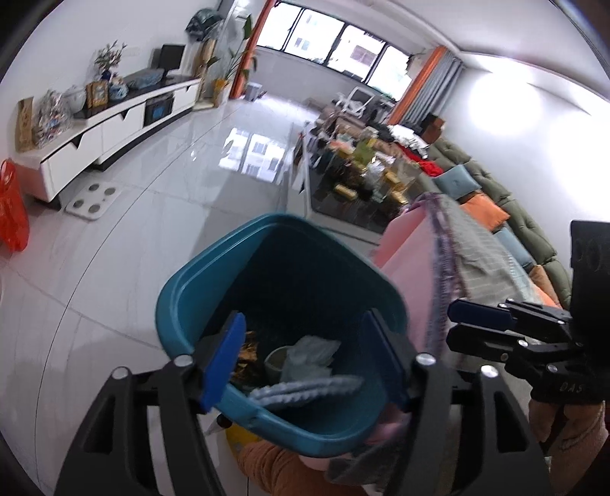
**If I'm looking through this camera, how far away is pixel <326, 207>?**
The distance from the camera to pixel <326, 207> is 824 millimetres.

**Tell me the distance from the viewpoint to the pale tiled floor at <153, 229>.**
The pale tiled floor at <153, 229> sits 909 millimetres from the camera.

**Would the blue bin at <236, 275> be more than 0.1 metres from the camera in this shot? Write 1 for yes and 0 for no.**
1

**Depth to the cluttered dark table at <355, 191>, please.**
In this image, the depth of the cluttered dark table at <355, 191> is roughly 985 millimetres.

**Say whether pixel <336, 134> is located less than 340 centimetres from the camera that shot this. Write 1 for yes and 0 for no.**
1

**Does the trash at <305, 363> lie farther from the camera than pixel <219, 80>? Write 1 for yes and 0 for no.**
0

